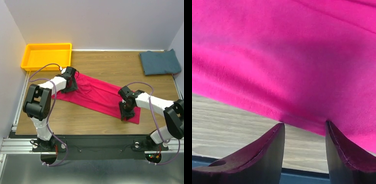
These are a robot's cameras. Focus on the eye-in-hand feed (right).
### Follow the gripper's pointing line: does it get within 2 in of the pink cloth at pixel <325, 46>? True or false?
false

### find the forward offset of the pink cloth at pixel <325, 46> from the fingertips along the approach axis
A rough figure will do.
1 cm

